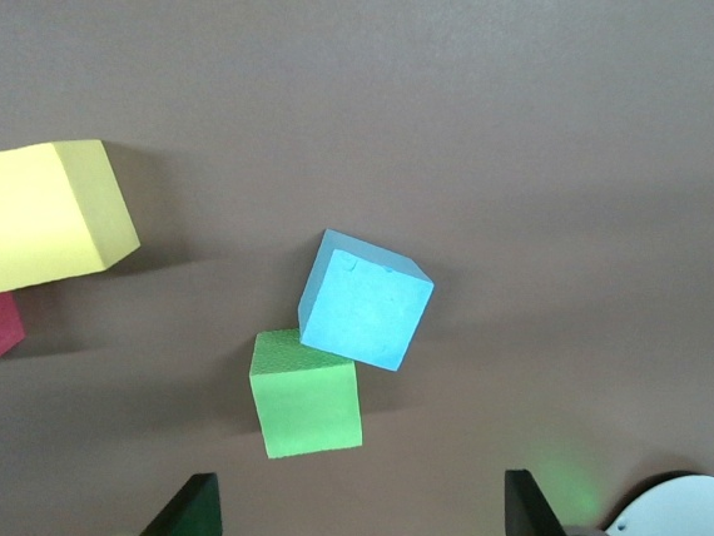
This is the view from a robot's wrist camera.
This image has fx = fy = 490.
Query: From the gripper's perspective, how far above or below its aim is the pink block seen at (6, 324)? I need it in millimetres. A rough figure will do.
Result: 32 mm up
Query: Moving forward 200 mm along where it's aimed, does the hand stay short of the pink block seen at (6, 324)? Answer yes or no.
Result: no
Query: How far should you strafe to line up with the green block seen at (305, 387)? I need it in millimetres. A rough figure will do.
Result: 40 mm to the left
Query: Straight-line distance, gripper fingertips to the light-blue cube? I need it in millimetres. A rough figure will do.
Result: 124 mm
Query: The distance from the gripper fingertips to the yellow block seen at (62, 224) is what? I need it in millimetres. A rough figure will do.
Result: 190 mm
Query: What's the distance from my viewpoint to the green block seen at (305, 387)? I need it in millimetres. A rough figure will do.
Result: 279 mm
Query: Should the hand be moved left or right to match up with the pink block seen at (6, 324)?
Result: left
